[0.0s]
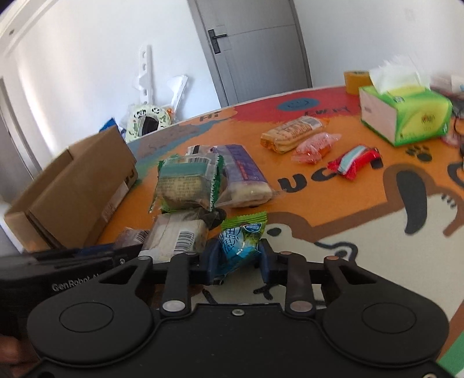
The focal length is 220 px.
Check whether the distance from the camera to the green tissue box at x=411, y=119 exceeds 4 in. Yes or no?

yes

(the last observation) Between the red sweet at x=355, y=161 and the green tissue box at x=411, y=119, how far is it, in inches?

about 4.5 in

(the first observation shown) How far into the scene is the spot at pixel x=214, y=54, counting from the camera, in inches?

about 62.4 in

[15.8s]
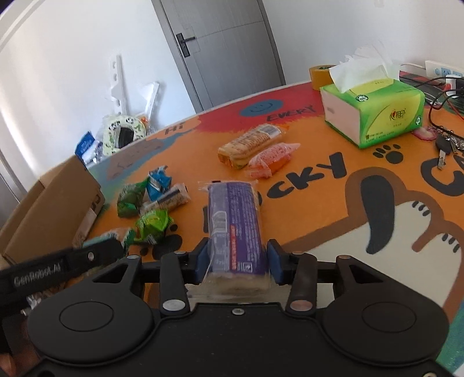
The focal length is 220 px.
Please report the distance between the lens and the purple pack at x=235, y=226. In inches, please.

about 5.1 in

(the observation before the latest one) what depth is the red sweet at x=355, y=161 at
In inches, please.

about 8.0 in

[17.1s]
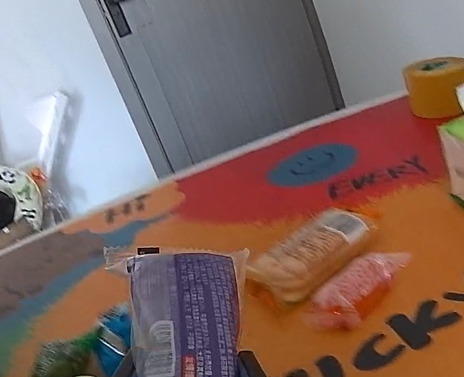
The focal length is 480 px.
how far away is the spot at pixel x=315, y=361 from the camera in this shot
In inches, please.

about 9.8 in

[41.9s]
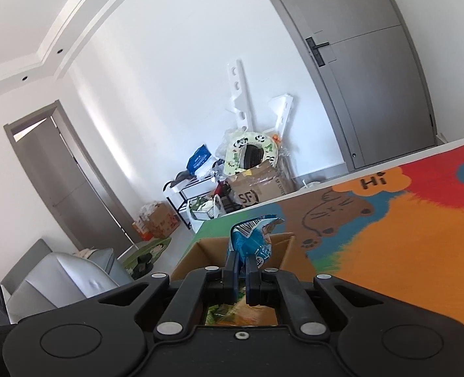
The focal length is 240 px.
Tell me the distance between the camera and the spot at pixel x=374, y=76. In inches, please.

about 56.3 in

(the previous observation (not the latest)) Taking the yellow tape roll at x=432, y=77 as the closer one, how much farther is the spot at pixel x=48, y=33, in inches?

about 50.5 in

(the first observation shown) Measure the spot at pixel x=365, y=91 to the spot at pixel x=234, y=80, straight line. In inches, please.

about 67.7 in

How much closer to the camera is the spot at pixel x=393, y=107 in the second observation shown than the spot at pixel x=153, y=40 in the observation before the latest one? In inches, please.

65.3 in

